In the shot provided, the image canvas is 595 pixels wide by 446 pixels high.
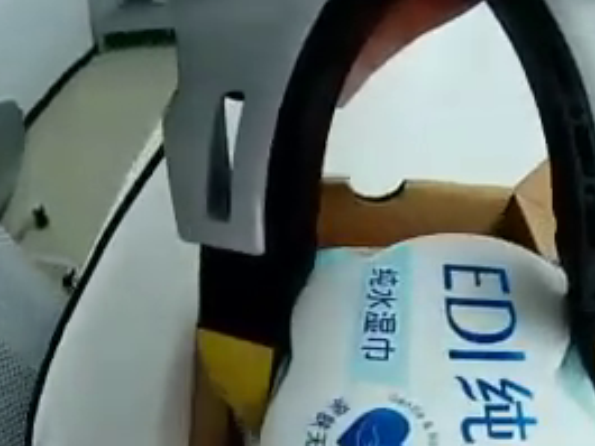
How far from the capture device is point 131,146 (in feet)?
5.544

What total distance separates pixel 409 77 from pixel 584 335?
0.448 m

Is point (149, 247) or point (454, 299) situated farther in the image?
point (149, 247)

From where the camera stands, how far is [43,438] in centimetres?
22.8

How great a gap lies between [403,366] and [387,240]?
17.5 cm

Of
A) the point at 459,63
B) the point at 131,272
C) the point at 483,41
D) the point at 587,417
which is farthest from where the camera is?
the point at 483,41

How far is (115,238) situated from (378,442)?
0.963ft

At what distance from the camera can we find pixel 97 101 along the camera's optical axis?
1.900 meters

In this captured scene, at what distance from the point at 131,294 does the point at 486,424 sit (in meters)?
0.263

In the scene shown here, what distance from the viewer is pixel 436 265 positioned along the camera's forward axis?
0.361ft

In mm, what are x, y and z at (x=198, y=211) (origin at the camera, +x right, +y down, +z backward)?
(-22, -3, -104)

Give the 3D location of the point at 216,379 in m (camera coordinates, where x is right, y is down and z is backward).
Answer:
(-0.023, 0.040, -0.119)

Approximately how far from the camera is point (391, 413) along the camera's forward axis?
0.259 feet

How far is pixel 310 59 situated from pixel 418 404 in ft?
0.223

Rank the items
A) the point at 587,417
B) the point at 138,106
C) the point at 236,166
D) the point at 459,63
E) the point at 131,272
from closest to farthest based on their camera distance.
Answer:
the point at 587,417, the point at 236,166, the point at 131,272, the point at 459,63, the point at 138,106

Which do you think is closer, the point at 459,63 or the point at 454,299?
the point at 454,299

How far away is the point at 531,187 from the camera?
23.5 cm

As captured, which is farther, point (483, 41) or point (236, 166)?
point (483, 41)

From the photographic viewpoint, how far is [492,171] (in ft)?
1.267

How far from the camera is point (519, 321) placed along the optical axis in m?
0.093

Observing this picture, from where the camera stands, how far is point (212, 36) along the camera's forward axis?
0.295 ft

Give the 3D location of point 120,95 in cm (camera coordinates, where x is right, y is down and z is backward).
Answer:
(-79.6, -57.5, -192.6)

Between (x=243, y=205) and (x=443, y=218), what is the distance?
171 millimetres
